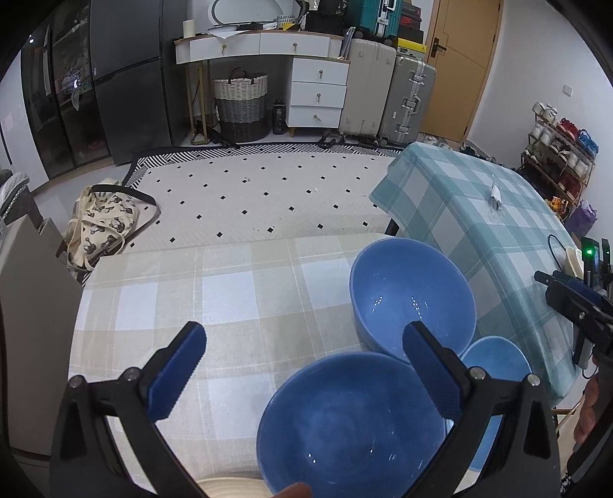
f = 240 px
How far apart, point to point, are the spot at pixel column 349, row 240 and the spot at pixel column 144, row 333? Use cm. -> 35.3
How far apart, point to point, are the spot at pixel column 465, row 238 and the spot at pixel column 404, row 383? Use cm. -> 31.0
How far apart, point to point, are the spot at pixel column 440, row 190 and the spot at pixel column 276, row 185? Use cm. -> 79.0
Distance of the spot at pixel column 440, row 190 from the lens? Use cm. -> 41.8
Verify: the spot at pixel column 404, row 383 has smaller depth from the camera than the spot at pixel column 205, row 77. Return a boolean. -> True
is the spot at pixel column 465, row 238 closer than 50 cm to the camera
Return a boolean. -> True
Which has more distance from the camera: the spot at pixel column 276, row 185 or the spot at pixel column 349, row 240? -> spot at pixel column 276, row 185
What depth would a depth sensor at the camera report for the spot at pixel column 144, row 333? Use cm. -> 25.5
